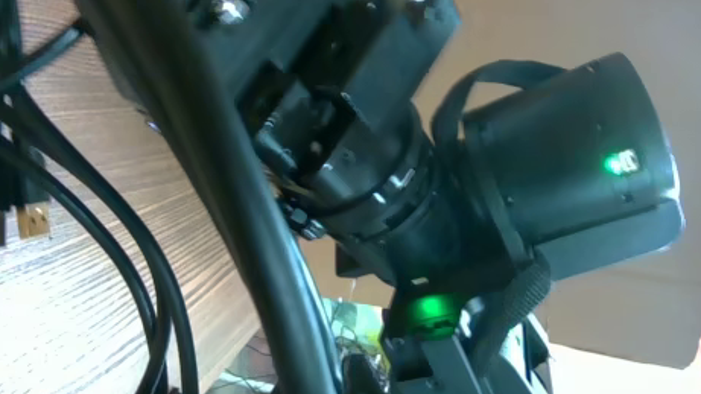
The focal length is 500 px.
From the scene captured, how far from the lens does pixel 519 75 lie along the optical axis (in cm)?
19.3

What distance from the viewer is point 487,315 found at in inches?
7.41

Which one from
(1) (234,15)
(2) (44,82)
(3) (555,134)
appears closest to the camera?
(1) (234,15)

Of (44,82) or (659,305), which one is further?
(659,305)

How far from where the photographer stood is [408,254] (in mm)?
189

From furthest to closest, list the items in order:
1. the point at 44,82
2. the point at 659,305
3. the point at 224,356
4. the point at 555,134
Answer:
the point at 659,305 → the point at 224,356 → the point at 44,82 → the point at 555,134

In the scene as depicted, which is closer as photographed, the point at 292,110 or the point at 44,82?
the point at 292,110

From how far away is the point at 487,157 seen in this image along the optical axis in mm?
174

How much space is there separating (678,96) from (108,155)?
0.713 metres

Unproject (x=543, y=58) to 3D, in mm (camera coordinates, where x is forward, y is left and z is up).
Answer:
(711, -273, 196)

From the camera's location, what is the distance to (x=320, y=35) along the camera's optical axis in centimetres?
12.2

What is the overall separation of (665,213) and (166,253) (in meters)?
0.422

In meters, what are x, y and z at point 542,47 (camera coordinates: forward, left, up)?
(0.708, -0.270, 0.210)

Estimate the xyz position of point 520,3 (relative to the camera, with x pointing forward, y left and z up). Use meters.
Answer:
(0.700, -0.238, 0.270)

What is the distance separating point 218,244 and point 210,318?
0.093 meters

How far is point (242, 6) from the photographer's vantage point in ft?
0.345

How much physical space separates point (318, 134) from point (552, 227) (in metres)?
0.102

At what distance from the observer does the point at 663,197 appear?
16.1 cm

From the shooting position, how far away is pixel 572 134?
163 millimetres

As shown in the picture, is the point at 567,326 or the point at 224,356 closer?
the point at 224,356

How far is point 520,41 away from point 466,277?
60.7cm

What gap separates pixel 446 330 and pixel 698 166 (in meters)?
0.691

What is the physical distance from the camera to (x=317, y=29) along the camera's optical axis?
0.121 metres
